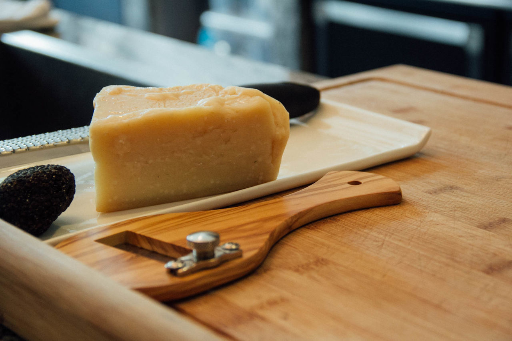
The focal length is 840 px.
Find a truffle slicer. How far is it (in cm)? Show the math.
Position in the image: (224, 227)
Opposite edges: (60, 250), (398, 186)
Apparent size = sqrt((398 - 60)**2 + (250 - 186)**2) = 344 px
Real size ~ 19.2 cm
Distance = focal length * real size / apparent size = 840 * 19.2 / 344 = 46.9 cm
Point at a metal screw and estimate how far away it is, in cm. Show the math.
Position in the image: (203, 244)
Opposite edges: (192, 254), (217, 233)
Apparent size = sqrt((217 - 192)**2 + (254 - 233)**2) = 33 px
Real size ~ 1.7 cm
Distance = focal length * real size / apparent size = 840 * 1.7 / 33 = 43.3 cm
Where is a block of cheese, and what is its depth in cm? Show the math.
Position in the image: (183, 142)
Opposite edges: (92, 153), (289, 130)
Apparent size = sqrt((289 - 92)**2 + (153 - 130)**2) = 198 px
Real size ~ 12.2 cm
Distance = focal length * real size / apparent size = 840 * 12.2 / 198 = 51.8 cm
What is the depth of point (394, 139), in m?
0.647
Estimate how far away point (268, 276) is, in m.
0.446
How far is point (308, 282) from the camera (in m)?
0.439
